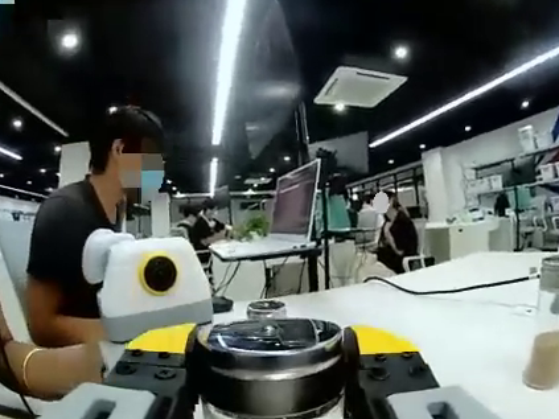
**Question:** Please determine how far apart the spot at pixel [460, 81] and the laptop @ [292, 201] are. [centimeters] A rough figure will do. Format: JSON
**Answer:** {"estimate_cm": 393}

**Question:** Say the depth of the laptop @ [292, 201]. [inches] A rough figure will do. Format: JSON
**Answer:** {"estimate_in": 36}

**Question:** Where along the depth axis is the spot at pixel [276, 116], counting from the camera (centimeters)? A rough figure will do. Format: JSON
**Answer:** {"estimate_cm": 85}

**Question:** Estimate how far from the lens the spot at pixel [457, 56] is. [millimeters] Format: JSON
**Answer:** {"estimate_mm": 2601}

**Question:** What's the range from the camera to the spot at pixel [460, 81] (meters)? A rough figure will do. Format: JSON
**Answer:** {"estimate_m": 3.16}

